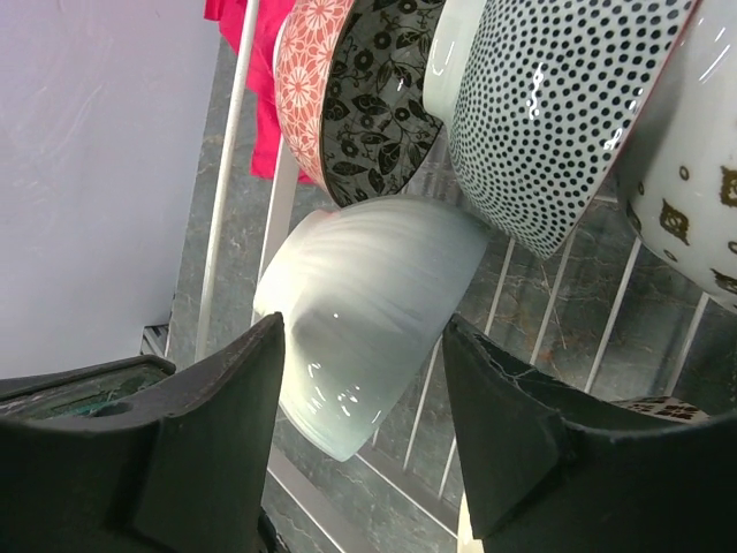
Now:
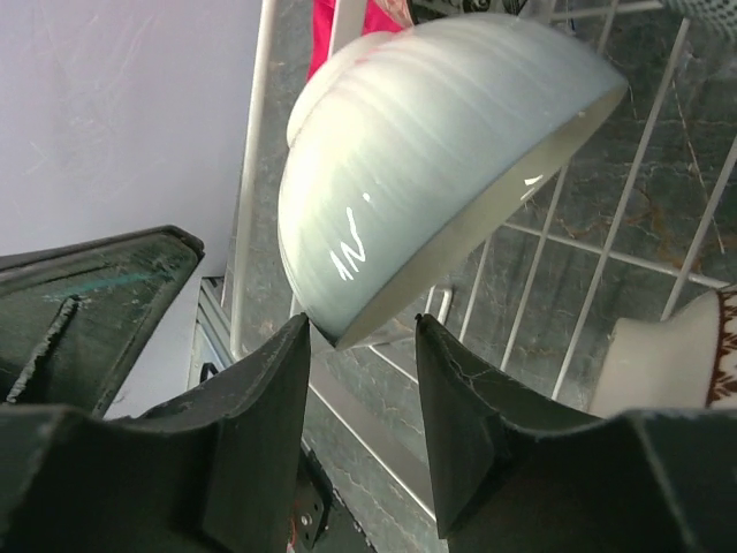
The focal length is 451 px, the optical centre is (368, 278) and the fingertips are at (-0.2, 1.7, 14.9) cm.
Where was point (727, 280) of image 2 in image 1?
[567, 369]
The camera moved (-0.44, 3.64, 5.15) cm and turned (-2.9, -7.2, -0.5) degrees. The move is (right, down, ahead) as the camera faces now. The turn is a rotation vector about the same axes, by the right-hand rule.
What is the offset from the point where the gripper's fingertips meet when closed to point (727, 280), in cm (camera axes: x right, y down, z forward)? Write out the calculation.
In image 1: (567, 369)
Lens distortion: small
Corrected for the turn = (567, 369) rotated by (2.9, 7.2, 0.5) degrees = (636, 353)
Shift in x = 636 - 727 = -91 px
Pixels from centre = 636 - 368 = 268 px
Depth = (focal length * move right - pixels from centre * move ahead) / shift = (451 * (-0.44) - 268 * 5.15) / (-91) = (-198.44 - 1380.2) / (-91) = -1578.64 / (-91) = 17.3 cm
Right of the camera ≈ 13.9 cm
Down from the camera ≈ 0.1 cm
From the fingertips = (right, down, depth) - fingertips = (13.9, 0.1, 17.3) - (-0.2, 1.7, 14.9) = (14.1, -1.6, 2.4) cm
Between the fingers? no
